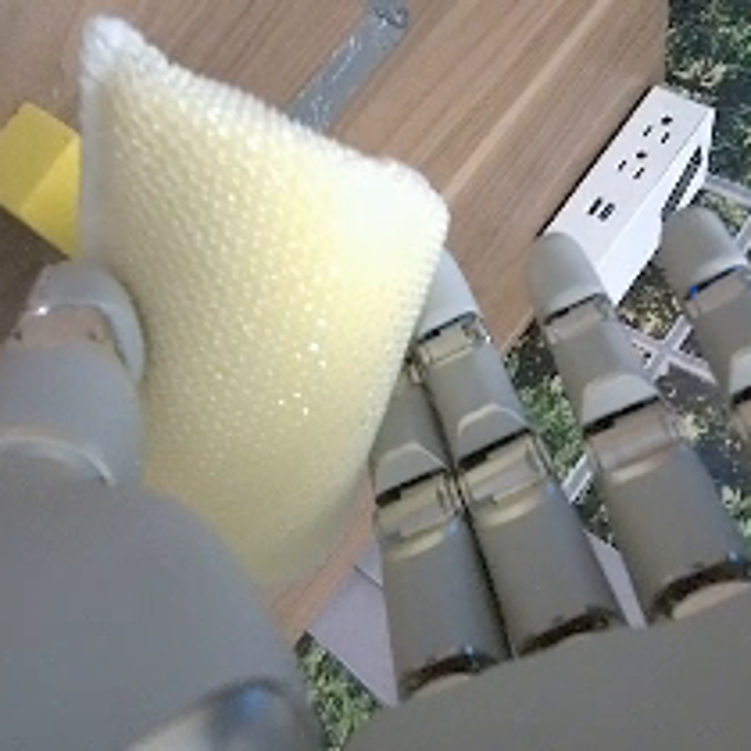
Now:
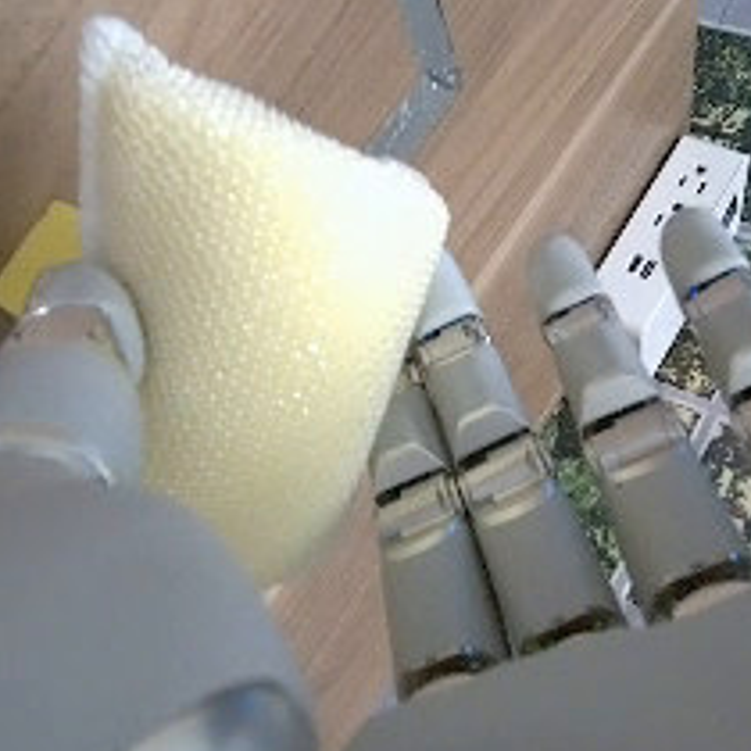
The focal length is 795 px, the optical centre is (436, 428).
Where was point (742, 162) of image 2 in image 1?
[706, 115]
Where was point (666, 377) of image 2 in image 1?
[624, 317]
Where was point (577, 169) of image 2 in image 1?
[536, 111]
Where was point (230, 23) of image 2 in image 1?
out of view
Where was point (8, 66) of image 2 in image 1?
out of view
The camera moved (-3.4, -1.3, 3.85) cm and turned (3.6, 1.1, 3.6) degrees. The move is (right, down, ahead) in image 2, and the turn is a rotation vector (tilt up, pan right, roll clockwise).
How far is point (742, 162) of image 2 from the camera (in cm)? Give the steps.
Match in image 1: (706, 115)
Lens distortion: small, but non-square pixels can throw off triangulation
Depth by eye ≈ 47.8 cm
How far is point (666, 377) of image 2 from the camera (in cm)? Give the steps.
Match in image 1: (624, 317)
Lens distortion: small, but non-square pixels can throw off triangulation
Depth by eye ≈ 51.2 cm
